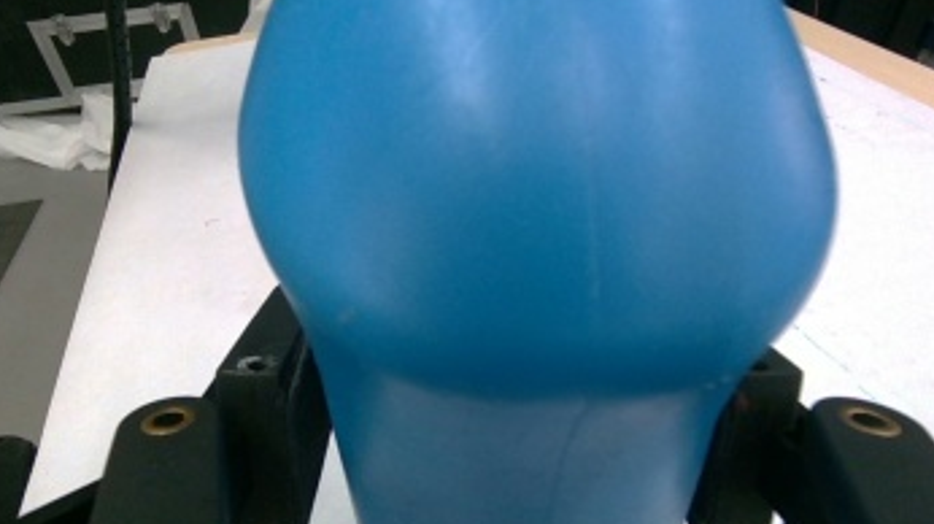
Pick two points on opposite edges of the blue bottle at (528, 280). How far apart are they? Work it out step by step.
Real size ≈ 4.8 cm
Edges: (282, 280), (813, 280)
Apparent size = 813 − 282 = 531 px
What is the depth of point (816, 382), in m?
0.218
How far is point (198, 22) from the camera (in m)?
1.654
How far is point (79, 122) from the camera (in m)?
1.739
